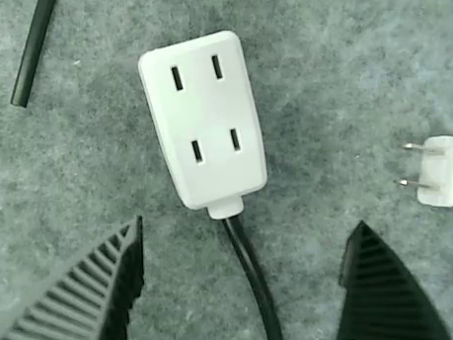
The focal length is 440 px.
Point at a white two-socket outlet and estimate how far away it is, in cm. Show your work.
Pixel: (204, 125)
Opposite edges: (159, 142), (257, 115)
Size in pixels = √((257 − 159)² + (142 − 115)²) = 102 px
Physical size ≈ 3.0 cm
Distance = focal length × physical size ÷ size in pixels = 440 × 3.0 ÷ 102 = 12.9 cm
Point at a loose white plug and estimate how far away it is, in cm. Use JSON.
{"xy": [442, 171], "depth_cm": 15.6}
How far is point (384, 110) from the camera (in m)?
0.160
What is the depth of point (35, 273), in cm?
14.6
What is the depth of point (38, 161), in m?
0.145
